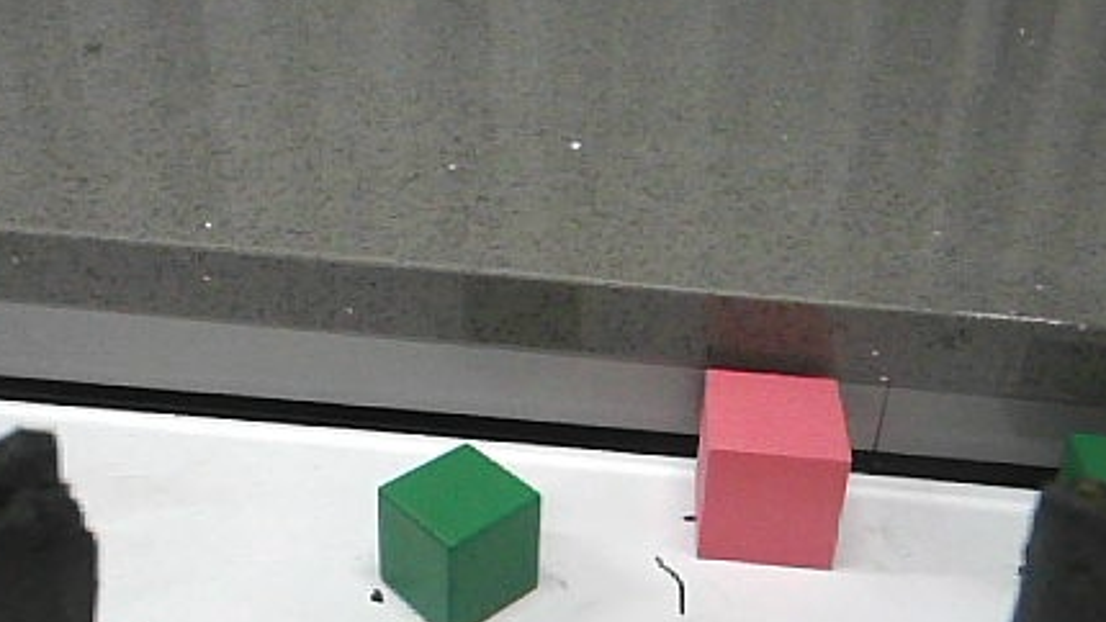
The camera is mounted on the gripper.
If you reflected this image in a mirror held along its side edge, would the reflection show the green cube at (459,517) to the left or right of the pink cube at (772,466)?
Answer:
Right
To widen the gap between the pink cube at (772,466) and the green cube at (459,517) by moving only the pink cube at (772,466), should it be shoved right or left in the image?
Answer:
Right
